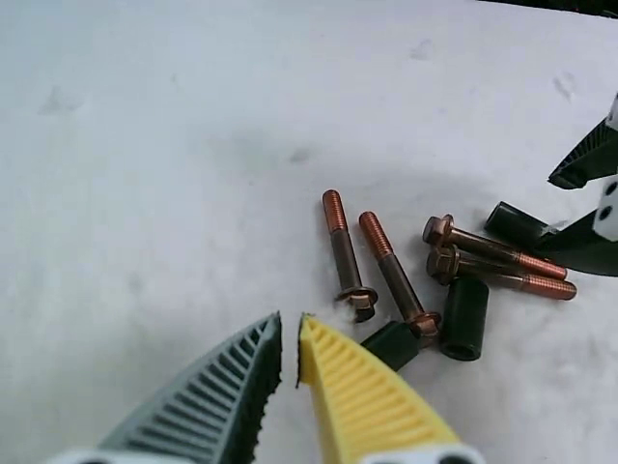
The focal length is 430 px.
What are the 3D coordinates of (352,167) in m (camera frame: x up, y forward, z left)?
(0.043, 0.287, -0.028)

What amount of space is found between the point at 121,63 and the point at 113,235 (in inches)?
6.53

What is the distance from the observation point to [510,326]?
229 mm

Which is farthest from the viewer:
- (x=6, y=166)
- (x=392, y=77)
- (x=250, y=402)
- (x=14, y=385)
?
(x=392, y=77)

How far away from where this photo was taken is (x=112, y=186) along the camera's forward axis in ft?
0.879

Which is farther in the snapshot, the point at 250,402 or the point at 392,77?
the point at 392,77

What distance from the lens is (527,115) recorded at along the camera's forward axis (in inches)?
12.95

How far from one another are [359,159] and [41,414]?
222 millimetres

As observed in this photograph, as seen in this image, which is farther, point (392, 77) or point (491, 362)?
point (392, 77)

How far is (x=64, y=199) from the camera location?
0.260 meters

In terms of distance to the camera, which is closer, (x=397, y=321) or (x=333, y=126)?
(x=397, y=321)

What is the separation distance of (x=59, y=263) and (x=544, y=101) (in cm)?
35.4

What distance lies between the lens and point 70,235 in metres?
0.246

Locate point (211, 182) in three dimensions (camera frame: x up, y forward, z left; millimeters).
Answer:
(32, 274, 62)

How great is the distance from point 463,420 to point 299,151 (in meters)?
0.186

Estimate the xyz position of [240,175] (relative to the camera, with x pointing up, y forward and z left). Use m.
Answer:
(0.037, 0.278, 0.045)

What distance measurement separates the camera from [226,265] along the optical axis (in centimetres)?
23.9

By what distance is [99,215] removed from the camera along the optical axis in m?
0.255

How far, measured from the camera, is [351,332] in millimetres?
222

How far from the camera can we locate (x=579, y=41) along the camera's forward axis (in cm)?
39.3

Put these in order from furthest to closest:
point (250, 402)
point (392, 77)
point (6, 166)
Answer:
point (392, 77) → point (6, 166) → point (250, 402)

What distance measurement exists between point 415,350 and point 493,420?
0.150ft

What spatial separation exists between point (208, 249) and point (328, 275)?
0.227 feet
